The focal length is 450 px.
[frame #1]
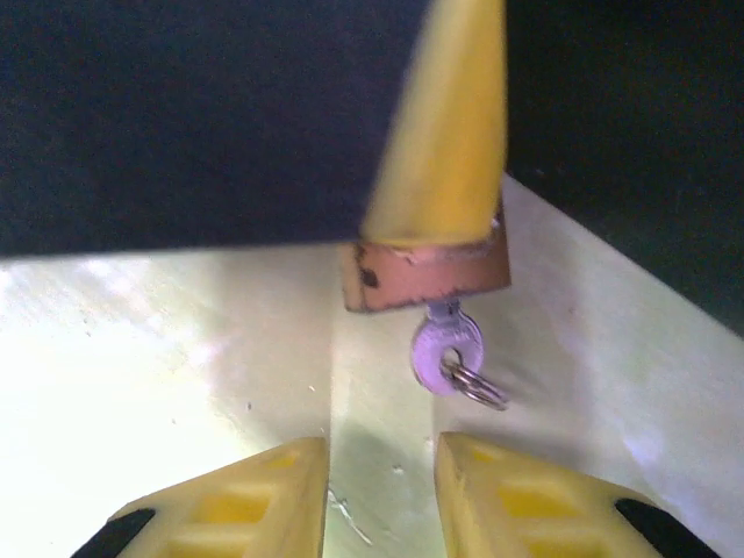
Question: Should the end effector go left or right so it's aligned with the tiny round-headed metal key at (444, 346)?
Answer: Right!

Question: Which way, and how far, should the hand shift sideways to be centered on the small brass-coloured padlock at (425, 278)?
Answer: 0.2 inches to the right, more or less.

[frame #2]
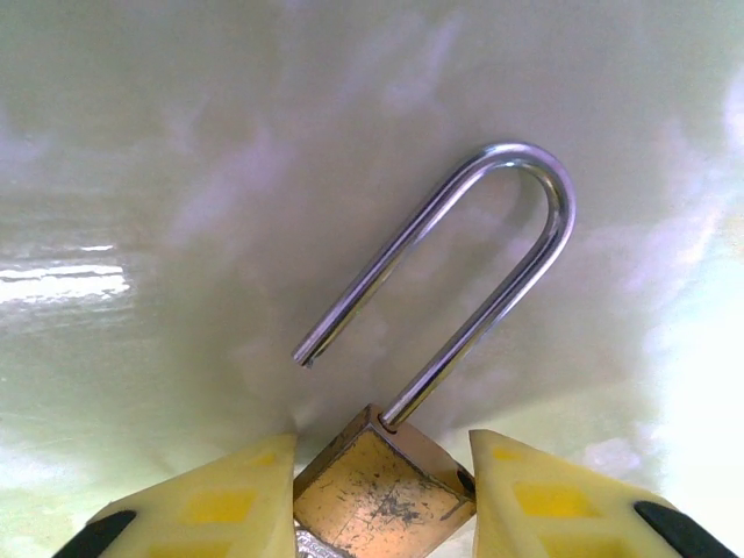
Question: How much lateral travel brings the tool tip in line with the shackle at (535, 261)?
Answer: About 1.1 inches to the right, I think.

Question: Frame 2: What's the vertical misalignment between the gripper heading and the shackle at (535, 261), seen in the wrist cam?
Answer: It's 1.6 inches up.

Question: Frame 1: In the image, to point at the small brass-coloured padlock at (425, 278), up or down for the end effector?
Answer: Move up in the image.

